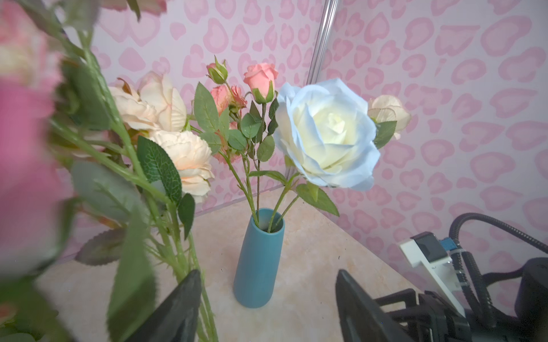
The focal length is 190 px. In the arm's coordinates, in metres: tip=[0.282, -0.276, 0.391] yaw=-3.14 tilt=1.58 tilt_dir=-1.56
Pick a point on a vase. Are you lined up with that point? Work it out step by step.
Vase: at (261, 247)
Spot straight below the gripper: below the image
Error right in the image ≈ 0.027 m
Error up in the image ≈ 0.207 m
Image right, in the arm's axes = (cos(yaw), sin(yaw)) = (cos(-3.14), sin(-3.14)) = (-1.000, -0.002)
Image up, in the arm's axes = (-sin(yaw), cos(yaw)) = (0.002, -1.000)
Move = error right × image right + error up × image up = 0.027 × (-1.000, -0.002) + 0.207 × (0.002, -1.000) = (-0.027, -0.207) m
Target = tip + move = (0.282, -0.276) + (-0.027, -0.207) = (0.255, -0.483) m
Length of the move = √((-0.027)² + (-0.207)²) = 0.209 m
Lined up (within 0.02 m)? 0.209 ≥ 0.02, so no
